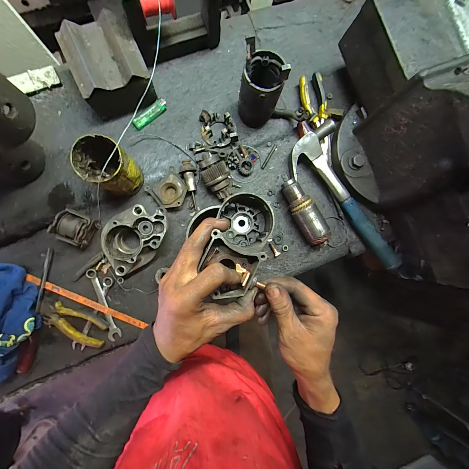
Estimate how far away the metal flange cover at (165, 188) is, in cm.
44.5
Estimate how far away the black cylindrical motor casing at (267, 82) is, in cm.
41.4
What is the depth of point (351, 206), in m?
0.44
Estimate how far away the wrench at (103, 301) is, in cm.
43.6
